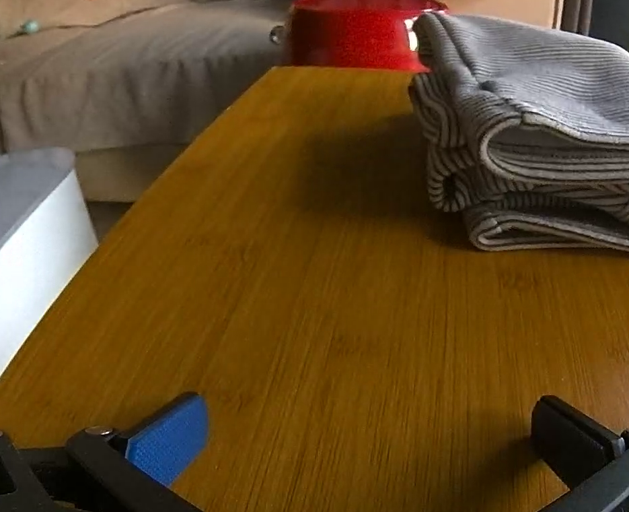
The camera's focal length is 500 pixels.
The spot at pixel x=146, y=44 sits 1018 millimeters from the camera.
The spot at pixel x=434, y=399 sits 159 millimeters from the camera.
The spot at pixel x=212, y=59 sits 944 millimeters from the camera.
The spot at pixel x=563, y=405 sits 121 millimeters from the camera.
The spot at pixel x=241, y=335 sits 188 millimeters from the camera.
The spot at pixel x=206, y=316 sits 198 millimeters from the camera.
